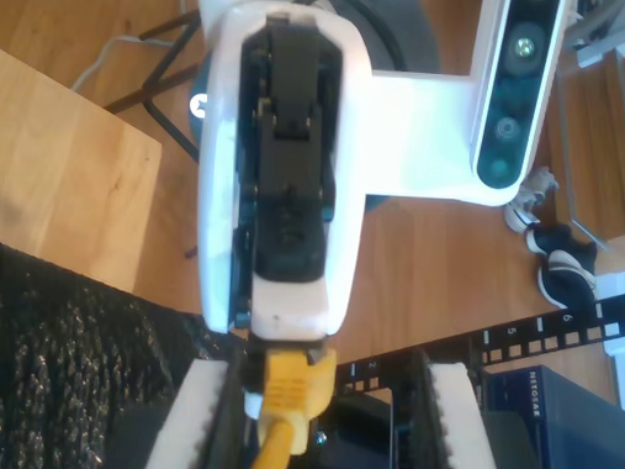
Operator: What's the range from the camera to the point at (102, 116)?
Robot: 0.741 m.
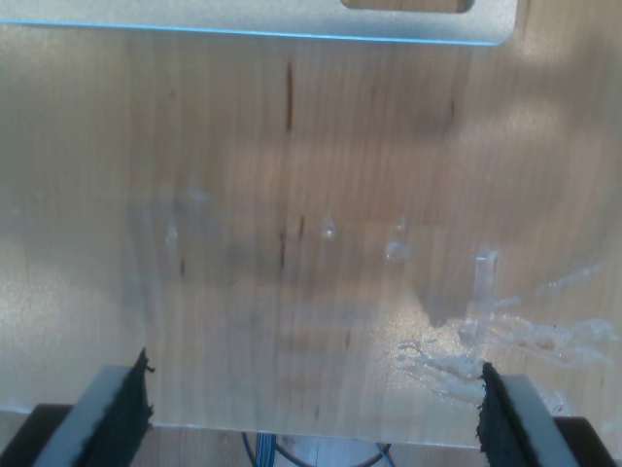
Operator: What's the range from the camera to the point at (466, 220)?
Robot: 0.152 m.
